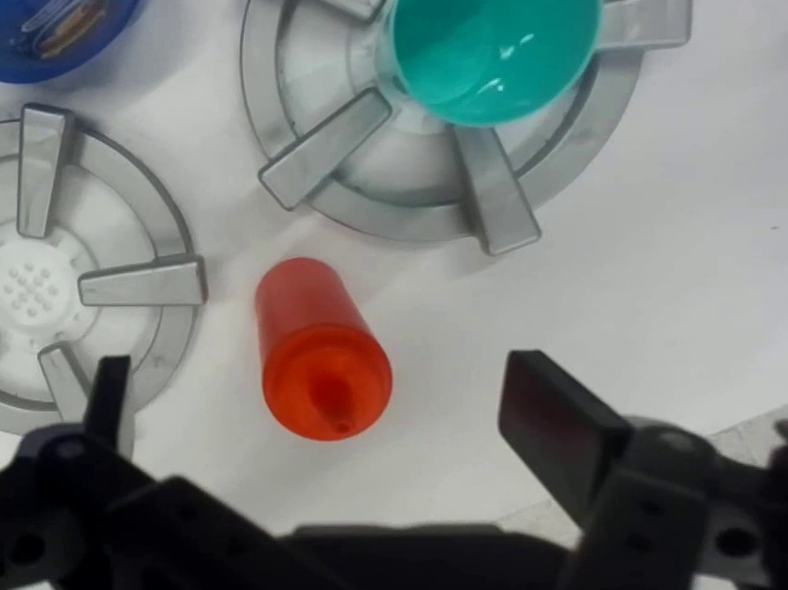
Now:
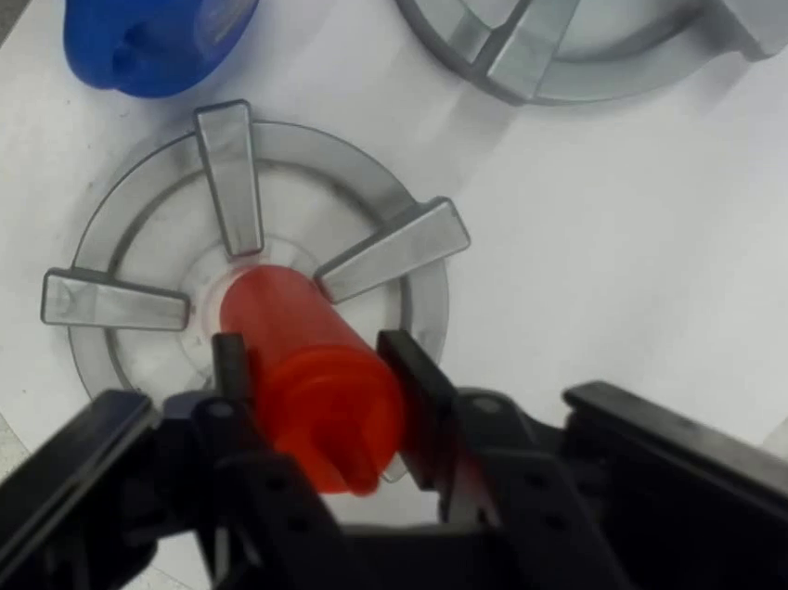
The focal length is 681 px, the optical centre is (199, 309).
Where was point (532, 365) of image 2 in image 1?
[246, 420]
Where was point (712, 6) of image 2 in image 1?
[470, 195]
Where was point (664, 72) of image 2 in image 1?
[423, 232]
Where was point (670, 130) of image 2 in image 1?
[423, 280]
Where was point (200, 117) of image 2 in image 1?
[27, 111]
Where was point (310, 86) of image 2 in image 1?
[146, 121]
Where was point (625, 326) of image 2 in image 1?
hidden
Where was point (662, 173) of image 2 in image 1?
[403, 313]
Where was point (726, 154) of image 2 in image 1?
[460, 319]
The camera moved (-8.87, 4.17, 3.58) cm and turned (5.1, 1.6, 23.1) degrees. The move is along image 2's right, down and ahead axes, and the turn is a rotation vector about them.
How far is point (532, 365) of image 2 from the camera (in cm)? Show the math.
Same point in image 1: (246, 420)
Lens distortion: small
Corrected for the turn = (246, 420) rotated by (-5.1, -1.6, -23.1) degrees = (281, 457)
Shift in x = 281 - 532 = -251 px
Pixels from centre = 281 - 199 = 82 px
Depth = (focal length * move right - pixels from centre * move ahead) / shift = (681 * (-8.87) - 82 * 3.58) / (-251) = (-6040.47 - 293.56) / (-251) = -6334.03 / (-251) = 25.2 cm
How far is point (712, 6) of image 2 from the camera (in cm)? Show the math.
Same point in image 1: (470, 195)
Lens distortion: small
Corrected for the turn = (470, 195) rotated by (-5.1, -1.6, -23.1) degrees = (392, 165)
Shift in x = 392 - 712 = -320 px
Pixels from centre = 392 - 199 = 193 px
Depth = (focal length * move right - pixels from centre * move ahead) / shift = (681 * (-8.87) - 193 * 3.58) / (-320) = (-6040.47 - 690.94) / (-320) = -6731.41 / (-320) = 21.0 cm
